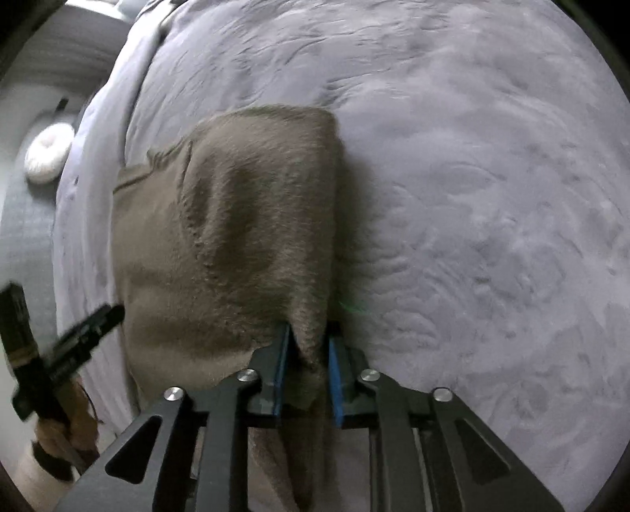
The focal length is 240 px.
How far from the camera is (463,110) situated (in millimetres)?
95

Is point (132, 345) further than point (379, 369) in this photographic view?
Yes

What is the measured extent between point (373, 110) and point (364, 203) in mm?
63

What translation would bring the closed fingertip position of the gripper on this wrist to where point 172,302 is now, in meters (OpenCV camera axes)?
(-0.098, -0.012, 0.020)

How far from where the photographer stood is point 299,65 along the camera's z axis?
14.4 cm

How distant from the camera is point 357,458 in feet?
0.377

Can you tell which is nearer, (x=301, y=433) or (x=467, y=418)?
(x=467, y=418)

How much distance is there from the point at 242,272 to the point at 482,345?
130mm

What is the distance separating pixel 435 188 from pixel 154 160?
0.760 ft

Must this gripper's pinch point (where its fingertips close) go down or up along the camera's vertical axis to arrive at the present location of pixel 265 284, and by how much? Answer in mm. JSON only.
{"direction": "up", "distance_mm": 28}

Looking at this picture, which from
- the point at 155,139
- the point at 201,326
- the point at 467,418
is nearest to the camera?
the point at 467,418

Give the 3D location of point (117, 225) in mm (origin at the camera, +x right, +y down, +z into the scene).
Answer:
(-203, -44, 191)

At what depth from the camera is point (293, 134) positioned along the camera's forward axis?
113mm

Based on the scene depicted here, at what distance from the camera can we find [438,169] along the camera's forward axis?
106mm

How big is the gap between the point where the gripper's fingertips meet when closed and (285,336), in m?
0.026

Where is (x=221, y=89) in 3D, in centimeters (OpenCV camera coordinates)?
(-9.3, -19.0, 19.1)

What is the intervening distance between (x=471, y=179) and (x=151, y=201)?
0.786 ft

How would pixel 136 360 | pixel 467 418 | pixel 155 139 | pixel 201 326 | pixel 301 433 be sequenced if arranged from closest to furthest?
pixel 467 418 → pixel 301 433 → pixel 201 326 → pixel 136 360 → pixel 155 139

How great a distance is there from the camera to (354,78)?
0.126 m

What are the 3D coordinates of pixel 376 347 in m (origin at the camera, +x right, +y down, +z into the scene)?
(0.035, 0.042, 0.118)

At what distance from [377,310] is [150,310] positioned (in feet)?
0.546

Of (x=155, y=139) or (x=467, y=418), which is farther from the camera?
(x=155, y=139)

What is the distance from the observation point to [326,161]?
111 mm

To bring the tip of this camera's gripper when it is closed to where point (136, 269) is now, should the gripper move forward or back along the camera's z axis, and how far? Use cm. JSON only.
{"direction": "forward", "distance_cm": 4.3}

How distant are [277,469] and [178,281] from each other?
0.454ft

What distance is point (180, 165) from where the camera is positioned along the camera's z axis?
0.525 feet

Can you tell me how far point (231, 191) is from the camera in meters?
0.118
